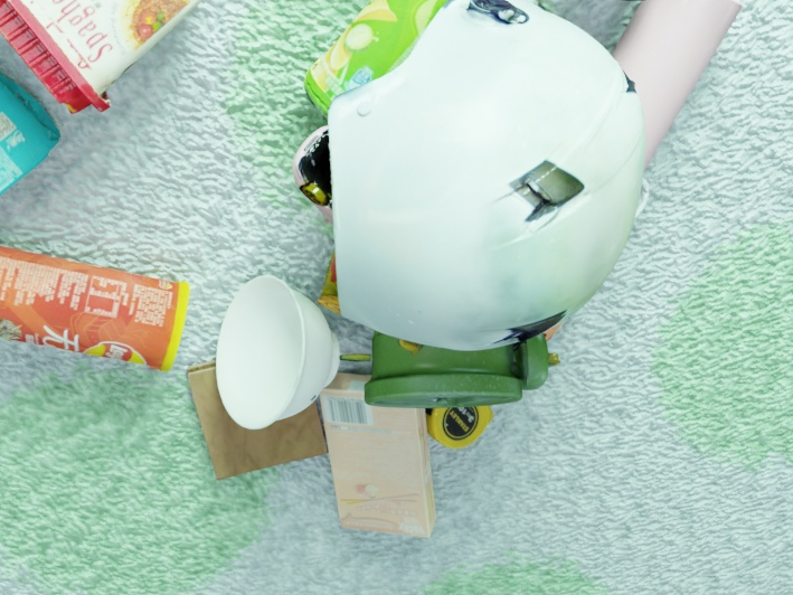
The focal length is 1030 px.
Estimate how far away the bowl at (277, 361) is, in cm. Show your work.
Edges: (264, 274), (264, 428)
Actual span: about 12.1 cm
Span in the image = 428 - 274 = 154 px
Depth = focal length * actual span / span in the image = 1030 * 12.1 / 154 = 80.9 cm
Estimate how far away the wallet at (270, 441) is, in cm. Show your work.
Edges: (202, 433), (317, 405)
Actual span: about 10.1 cm
Span in the image = sqrt((317 - 202)^2 + (433 - 405)^2) = 118 px
Depth = focal length * actual span / span in the image = 1030 * 10.1 / 118 = 88.2 cm
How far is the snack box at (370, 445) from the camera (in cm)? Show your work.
Edges: (363, 375), (385, 533)
Actual span: about 13.9 cm
Span in the image = sqrt((385 - 363)^2 + (533 - 375)^2) = 160 px
Depth = focal length * actual span / span in the image = 1030 * 13.9 / 160 = 89.5 cm
